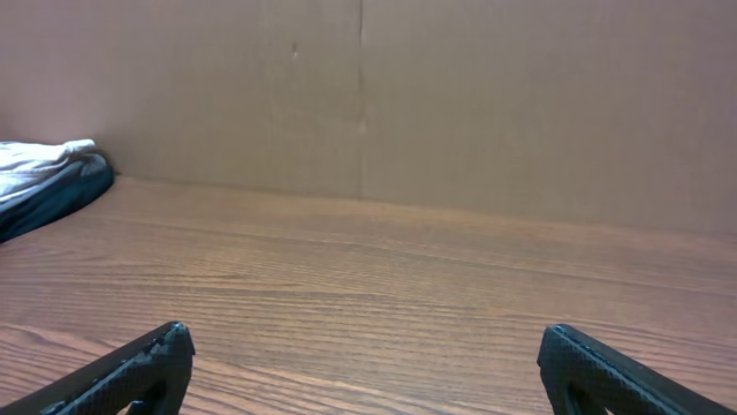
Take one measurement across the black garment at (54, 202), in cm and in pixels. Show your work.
Actual span ≈ 5.1 cm
Opposite edges: (47, 188), (62, 217)
Span in pixels = √((62 - 47)² + (217 - 188)²) = 33 px
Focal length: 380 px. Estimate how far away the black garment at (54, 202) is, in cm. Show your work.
Depth = focal length · actual span / span in pixels = 380 · 5.1 / 33 = 58.7 cm
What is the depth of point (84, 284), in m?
0.415
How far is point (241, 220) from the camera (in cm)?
56.6
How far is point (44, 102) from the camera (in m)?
0.678
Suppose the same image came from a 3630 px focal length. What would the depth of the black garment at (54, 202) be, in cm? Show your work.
Depth = focal length · actual span / span in pixels = 3630 · 5.1 / 33 = 561.0 cm
